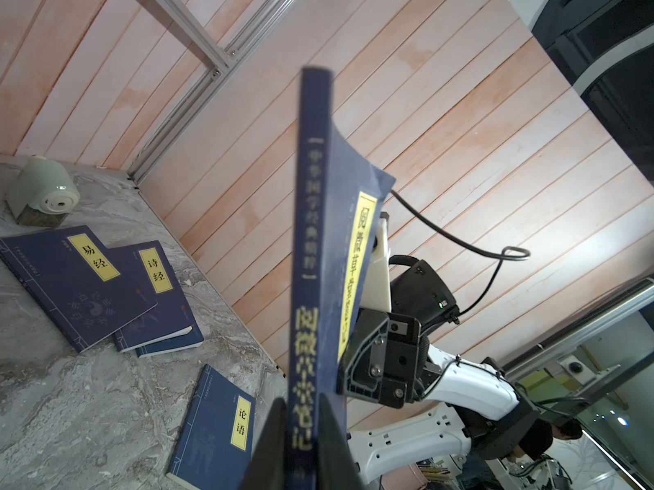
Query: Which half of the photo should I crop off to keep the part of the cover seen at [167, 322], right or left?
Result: right
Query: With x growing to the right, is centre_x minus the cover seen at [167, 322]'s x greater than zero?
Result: yes
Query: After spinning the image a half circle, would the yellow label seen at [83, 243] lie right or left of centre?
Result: right
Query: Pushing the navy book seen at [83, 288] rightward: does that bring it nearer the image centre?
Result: yes
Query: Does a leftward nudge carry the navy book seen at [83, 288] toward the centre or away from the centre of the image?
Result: away from the centre
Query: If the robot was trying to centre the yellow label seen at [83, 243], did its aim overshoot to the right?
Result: yes
